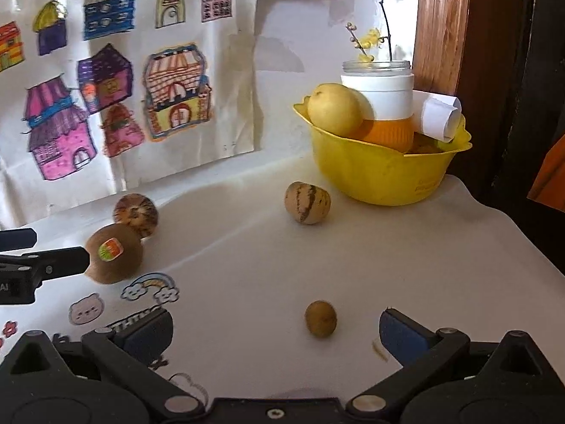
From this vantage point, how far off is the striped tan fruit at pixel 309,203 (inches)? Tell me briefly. Approximately 12.8 inches.
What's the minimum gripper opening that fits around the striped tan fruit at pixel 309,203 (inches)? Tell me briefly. Around 1.9 inches across.
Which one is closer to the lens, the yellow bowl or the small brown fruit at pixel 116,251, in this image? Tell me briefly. Closer: the small brown fruit
